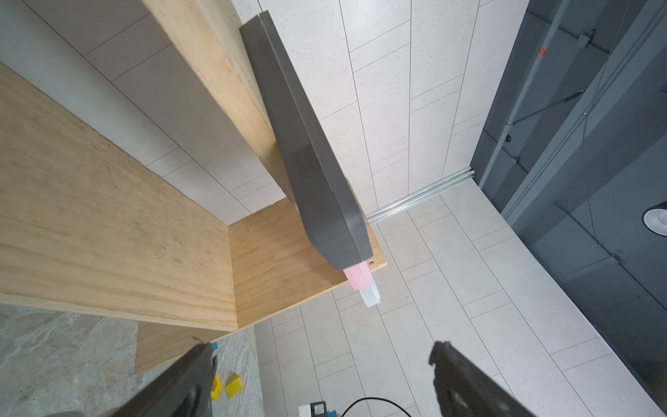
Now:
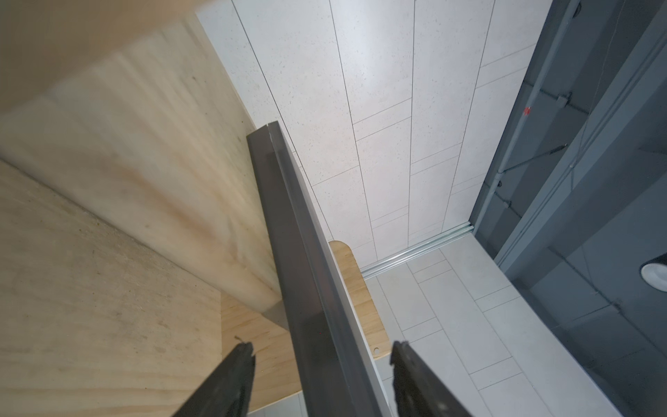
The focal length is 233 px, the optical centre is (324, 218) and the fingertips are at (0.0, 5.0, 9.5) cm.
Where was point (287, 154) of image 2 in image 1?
[278, 40]
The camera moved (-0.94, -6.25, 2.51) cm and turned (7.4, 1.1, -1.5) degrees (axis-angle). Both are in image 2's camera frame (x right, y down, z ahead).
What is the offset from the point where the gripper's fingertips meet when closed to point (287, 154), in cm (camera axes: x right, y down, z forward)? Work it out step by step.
In image 1: (278, 40)
Lens distortion: small, but non-square pixels can throw off triangulation
Estimated depth ≈ 16.1 cm
Right of the camera ≈ -2.6 cm
Down from the camera ≈ -4.2 cm
From the fingertips = (right, down, depth) - fingertips = (-2.6, -4.2, 16.1) - (0.0, 5.0, 9.5) = (-2.6, -9.2, 6.6) cm
If I closed now, would that point be between the fingertips? no
